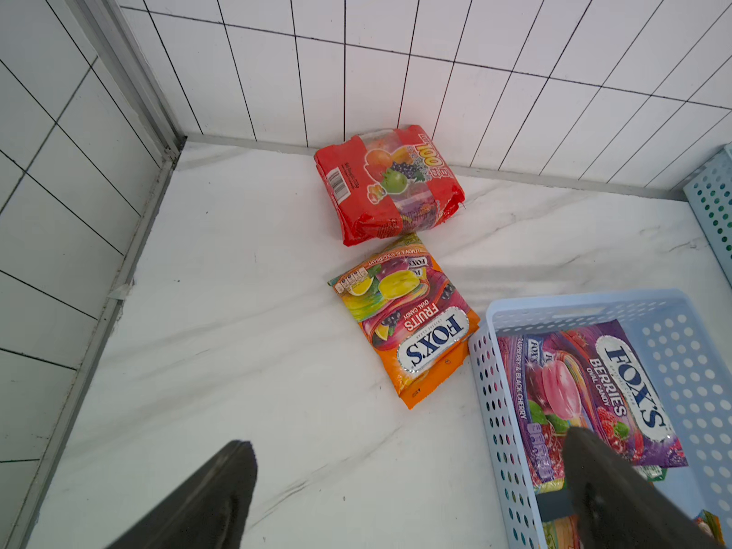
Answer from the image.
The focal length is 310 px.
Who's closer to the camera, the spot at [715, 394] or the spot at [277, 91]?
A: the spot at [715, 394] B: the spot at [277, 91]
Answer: A
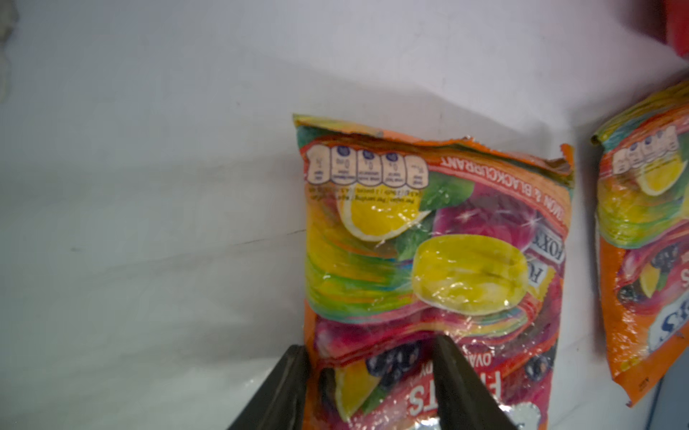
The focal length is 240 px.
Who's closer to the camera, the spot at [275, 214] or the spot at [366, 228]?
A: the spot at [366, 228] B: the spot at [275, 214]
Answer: A
